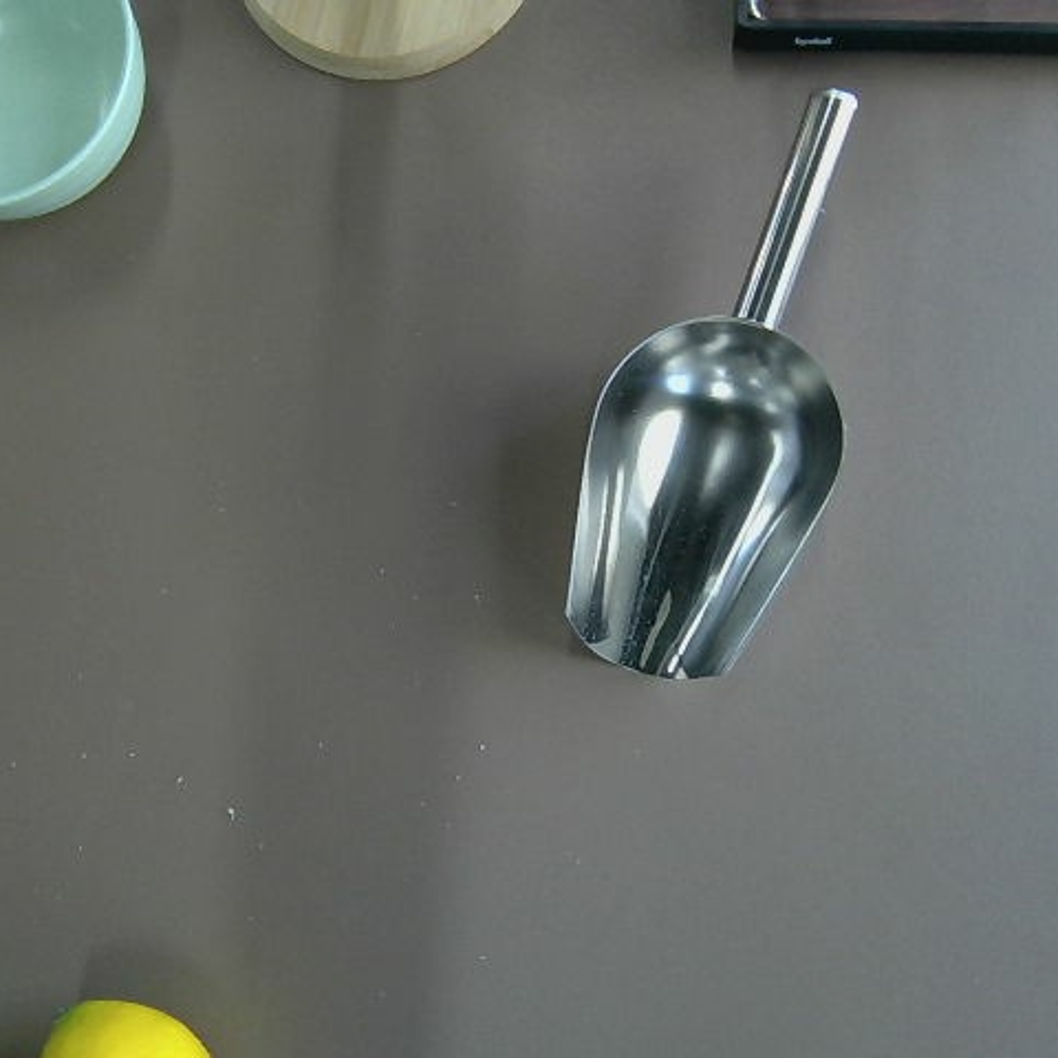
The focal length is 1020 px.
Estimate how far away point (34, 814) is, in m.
0.46
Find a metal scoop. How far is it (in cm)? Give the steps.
Location: (717, 428)
Edge pixels: (650, 672), (815, 93)
Apparent size = √((815 − 650)² + (672 − 93)²) = 602 px
Actual size ≈ 23.9 cm
Distance = focal length × actual size / apparent size = 1020 × 23.9 / 602 = 40.5 cm
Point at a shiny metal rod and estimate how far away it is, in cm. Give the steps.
Location: (829, 115)
Edge pixels: (755, 321), (838, 88)
Apparent size = √((838 − 755)² + (321 − 88)²) = 247 px
Actual size ≈ 9.2 cm
Distance = focal length × actual size / apparent size = 1020 × 9.2 / 247 = 38.0 cm
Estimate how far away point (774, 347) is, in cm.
40.0
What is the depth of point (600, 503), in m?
0.42
